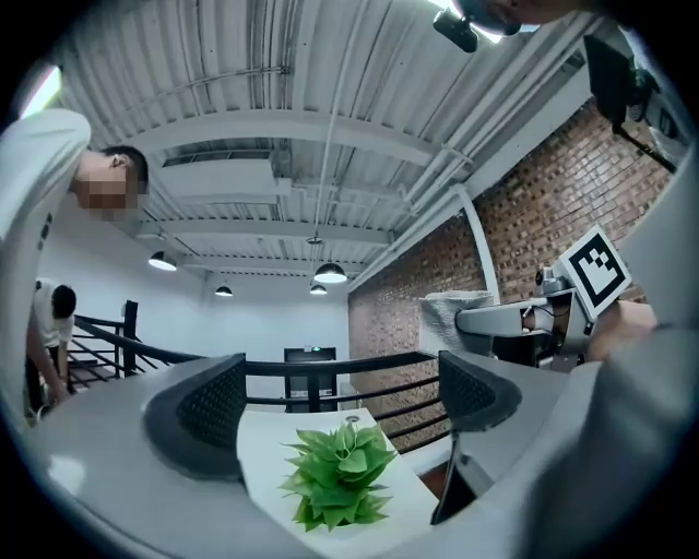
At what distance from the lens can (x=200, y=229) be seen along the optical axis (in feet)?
7.645

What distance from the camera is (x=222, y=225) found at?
2.465 metres

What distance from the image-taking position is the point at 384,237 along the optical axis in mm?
3212

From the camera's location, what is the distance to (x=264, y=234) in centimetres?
263.8

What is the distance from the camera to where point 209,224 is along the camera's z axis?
2.400 meters

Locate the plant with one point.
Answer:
(339, 475)

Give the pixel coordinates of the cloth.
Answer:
(449, 311)

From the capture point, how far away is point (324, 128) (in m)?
1.089

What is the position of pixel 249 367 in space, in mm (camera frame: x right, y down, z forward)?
(-571, 528, 784)

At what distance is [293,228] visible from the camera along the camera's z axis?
2.794 meters

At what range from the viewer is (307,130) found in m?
1.092
